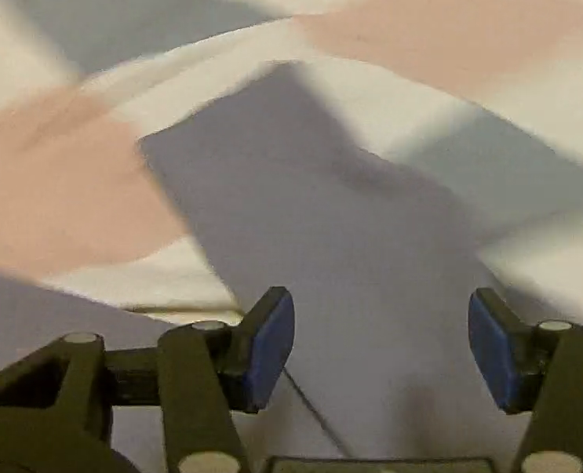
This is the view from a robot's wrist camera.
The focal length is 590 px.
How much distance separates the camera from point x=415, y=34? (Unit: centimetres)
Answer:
33.0 cm
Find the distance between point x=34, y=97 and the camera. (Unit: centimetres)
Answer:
31.9 cm
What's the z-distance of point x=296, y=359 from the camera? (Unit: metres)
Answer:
0.248 m
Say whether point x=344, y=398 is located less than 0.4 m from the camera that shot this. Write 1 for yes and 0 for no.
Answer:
1
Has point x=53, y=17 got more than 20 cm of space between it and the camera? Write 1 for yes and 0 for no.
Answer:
1
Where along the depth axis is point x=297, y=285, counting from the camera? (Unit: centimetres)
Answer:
26.8 cm
